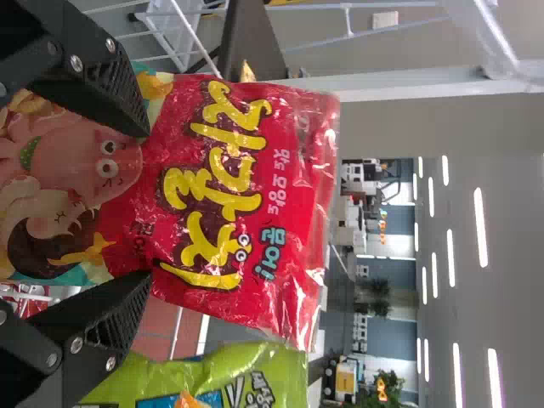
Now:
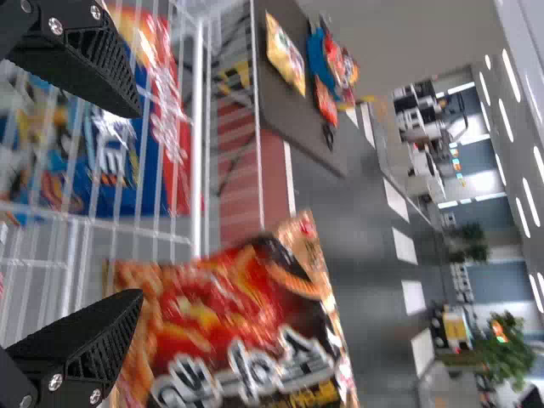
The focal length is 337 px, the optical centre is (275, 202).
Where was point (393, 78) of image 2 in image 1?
[352, 146]
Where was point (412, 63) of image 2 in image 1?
[373, 139]
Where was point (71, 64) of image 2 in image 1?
on the gripper
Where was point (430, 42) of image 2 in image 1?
[394, 126]
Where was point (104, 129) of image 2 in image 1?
out of view
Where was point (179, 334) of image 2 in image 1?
out of view
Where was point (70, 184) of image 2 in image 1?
out of view
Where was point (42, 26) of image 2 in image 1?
on the gripper
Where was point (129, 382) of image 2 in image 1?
out of view
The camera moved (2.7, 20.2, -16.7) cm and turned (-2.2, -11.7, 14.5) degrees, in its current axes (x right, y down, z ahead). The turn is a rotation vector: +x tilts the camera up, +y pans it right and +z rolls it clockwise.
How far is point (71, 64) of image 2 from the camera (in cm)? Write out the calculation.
Same point in image 1: it moves with the camera, so can't triangulate
Estimated depth ≈ 11.9 cm
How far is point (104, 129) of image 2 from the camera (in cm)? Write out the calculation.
Same point in image 1: out of view, so can't triangulate
Estimated depth ≈ 38.5 cm
